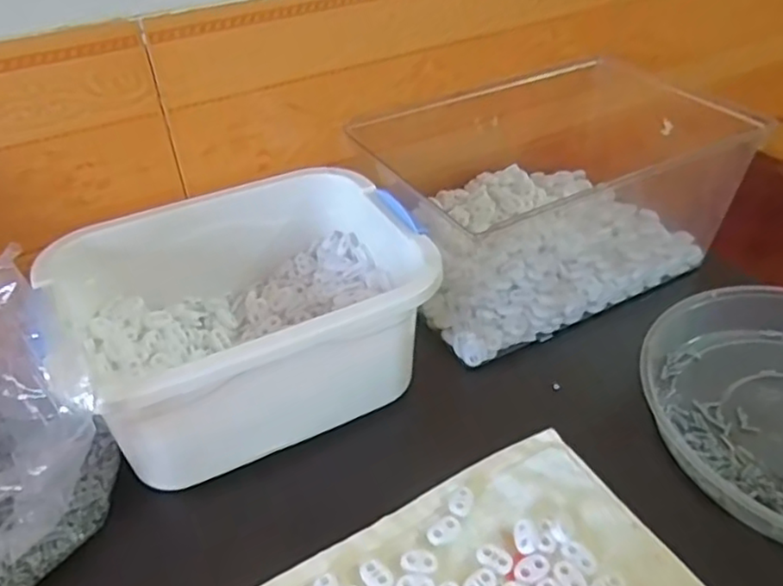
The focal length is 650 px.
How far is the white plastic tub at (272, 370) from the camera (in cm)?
47.5
